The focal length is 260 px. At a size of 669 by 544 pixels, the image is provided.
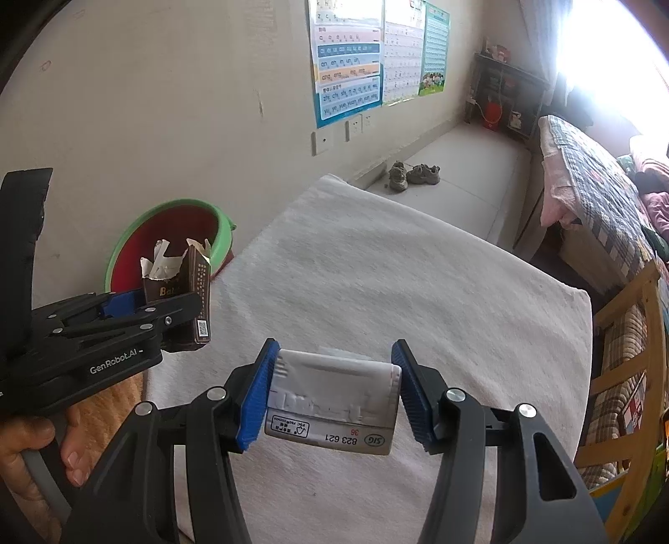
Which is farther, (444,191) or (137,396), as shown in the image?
(444,191)

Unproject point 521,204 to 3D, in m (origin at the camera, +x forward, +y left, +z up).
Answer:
(1.086, -1.016, 0.422)

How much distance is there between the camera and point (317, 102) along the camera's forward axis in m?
0.646

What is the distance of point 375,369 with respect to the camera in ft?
0.308

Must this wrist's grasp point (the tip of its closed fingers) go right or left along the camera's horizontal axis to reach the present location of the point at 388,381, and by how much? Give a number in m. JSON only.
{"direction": "right", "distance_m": 0.019}

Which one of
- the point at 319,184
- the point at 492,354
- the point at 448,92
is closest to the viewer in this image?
the point at 492,354

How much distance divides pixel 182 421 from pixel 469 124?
8.328ft

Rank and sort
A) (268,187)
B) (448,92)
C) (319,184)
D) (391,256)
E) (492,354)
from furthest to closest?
(448,92), (268,187), (319,184), (391,256), (492,354)

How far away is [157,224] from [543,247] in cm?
84.6

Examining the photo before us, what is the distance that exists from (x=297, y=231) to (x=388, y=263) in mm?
136

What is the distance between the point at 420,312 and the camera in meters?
0.284

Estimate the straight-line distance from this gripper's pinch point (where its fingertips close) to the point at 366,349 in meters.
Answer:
0.140

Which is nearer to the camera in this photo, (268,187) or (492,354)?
(492,354)

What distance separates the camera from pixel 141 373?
22.6 centimetres

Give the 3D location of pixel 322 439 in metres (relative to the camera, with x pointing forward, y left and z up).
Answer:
(0.082, 0.005, -0.058)

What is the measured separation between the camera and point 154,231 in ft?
1.282

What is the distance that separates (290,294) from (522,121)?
2588mm

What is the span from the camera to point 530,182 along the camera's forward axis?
1.108 meters

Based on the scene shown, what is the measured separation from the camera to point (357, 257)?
33.1cm

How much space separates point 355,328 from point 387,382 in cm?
18.6

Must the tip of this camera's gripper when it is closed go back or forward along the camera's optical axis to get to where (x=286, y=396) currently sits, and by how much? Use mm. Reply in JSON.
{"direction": "back", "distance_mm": 39}

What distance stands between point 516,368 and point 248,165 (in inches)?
28.10

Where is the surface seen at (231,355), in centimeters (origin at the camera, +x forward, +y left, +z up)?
(25.8, 11.4, -8.1)

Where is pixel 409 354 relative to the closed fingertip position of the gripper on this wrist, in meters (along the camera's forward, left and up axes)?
(-0.028, -0.030, 0.006)

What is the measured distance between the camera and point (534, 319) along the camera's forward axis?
264 millimetres

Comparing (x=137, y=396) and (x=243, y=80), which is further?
(x=243, y=80)

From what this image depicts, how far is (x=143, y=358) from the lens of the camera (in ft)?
0.311
